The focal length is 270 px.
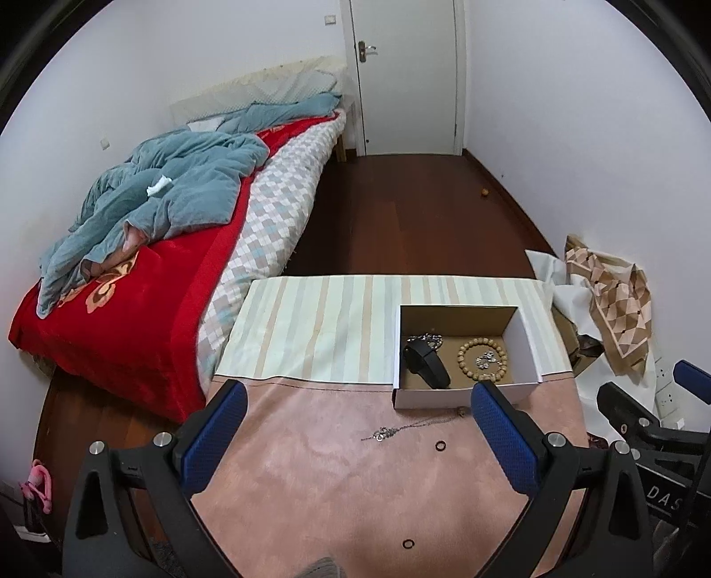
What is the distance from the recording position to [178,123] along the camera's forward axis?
5.405 feet

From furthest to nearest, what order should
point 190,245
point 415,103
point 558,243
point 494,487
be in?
1. point 415,103
2. point 558,243
3. point 190,245
4. point 494,487

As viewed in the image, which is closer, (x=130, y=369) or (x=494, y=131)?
(x=130, y=369)

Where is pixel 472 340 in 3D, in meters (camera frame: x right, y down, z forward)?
(0.175, 0.059, 0.386)

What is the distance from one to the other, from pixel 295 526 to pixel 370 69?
2.475 metres

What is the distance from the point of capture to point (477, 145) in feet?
5.811

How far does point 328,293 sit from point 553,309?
74.5cm

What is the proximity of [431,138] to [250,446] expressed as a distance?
2.480 m

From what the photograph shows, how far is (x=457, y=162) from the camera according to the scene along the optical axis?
199.1 centimetres

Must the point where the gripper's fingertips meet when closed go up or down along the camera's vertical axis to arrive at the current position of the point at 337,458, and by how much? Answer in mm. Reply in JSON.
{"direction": "down", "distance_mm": 160}

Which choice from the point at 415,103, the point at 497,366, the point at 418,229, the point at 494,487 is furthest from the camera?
the point at 415,103

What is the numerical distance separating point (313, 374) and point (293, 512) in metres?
0.199

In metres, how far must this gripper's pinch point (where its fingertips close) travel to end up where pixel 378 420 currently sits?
0.234

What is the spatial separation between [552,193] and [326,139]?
1150 mm

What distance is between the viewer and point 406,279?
489mm

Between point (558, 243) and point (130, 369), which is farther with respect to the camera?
point (558, 243)

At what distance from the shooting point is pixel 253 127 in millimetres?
1490

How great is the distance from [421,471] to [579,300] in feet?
2.574

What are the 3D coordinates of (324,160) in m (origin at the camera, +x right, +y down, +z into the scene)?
(-0.149, -0.630, 1.095)

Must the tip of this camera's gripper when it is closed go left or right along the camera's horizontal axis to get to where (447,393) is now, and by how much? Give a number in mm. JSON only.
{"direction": "right", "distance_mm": 103}

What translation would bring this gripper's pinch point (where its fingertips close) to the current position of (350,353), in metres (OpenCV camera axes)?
(-0.010, 0.042, 0.269)

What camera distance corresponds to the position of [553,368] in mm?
340

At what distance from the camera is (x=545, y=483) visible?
4.5 cm

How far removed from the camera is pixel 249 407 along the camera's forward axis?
1.140ft

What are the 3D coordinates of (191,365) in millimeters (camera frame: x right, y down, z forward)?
(-276, 106, 384)

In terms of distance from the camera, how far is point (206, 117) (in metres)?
1.661

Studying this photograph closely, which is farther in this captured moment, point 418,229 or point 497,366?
point 418,229
